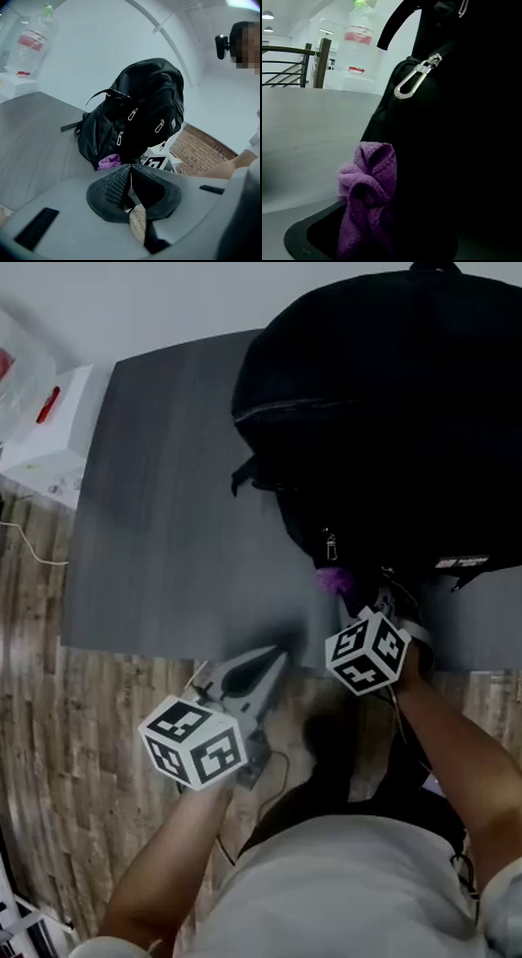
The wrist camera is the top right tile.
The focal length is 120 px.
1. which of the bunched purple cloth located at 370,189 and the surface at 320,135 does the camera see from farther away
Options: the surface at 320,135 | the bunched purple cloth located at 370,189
the surface at 320,135
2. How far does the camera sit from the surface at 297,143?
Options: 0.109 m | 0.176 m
0.176 m
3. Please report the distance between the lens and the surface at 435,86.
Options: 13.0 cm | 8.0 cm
8.0 cm
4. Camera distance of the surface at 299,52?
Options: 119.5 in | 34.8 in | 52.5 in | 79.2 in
52.5 in
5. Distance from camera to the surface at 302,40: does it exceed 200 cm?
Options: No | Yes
Yes
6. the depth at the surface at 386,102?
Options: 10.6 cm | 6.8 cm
10.6 cm
